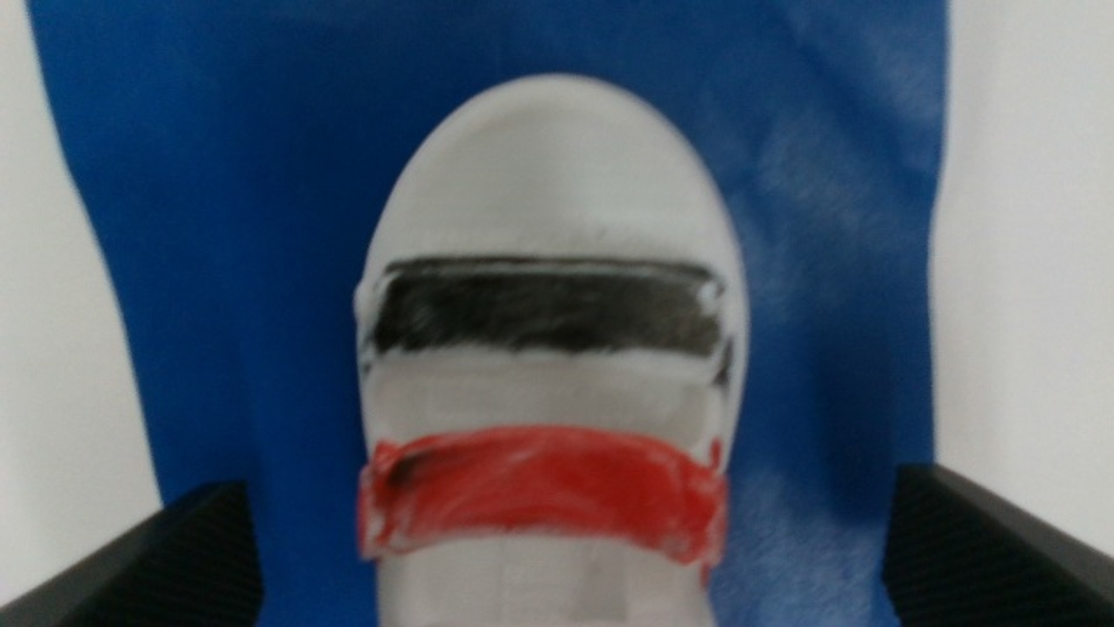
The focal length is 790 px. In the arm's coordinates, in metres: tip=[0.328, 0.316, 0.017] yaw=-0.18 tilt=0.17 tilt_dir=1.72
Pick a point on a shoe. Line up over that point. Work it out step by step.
Shoe: at (549, 401)
Spot straight below the gripper: (601, 521)
Error right in the picture ≈ -0.008 m
Error up in the picture ≈ 0.022 m
Picture right, in the arm's axes = (cos(yaw), sin(yaw)) = (cos(-0.18), sin(-0.18)) = (0.984, -0.179)
Picture up, in the arm's axes = (-sin(yaw), cos(yaw)) = (0.179, 0.984)
Move = error right · picture right + error up · picture up = -0.008 · (0.984, -0.179) + 0.022 · (0.179, 0.984) = (-0.004, 0.023) m
Goal = tip + move = (0.328, 0.316) + (-0.004, 0.023) = (0.324, 0.339) m
Distance to move = √((-0.004)² + 0.023²) = 0.023 m
Lined up to begin with (within 0.02 m)? 0.023 ≥ 0.02, so no
